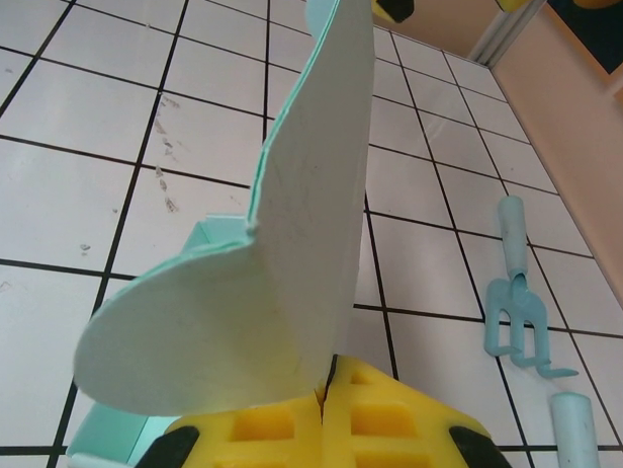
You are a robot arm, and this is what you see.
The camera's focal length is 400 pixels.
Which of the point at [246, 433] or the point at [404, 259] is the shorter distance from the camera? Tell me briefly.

The point at [246, 433] sits closer.

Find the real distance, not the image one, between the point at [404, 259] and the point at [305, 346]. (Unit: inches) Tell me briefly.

It's about 11.8 inches.

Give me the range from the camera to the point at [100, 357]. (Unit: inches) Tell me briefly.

Depth: 2.5 inches.

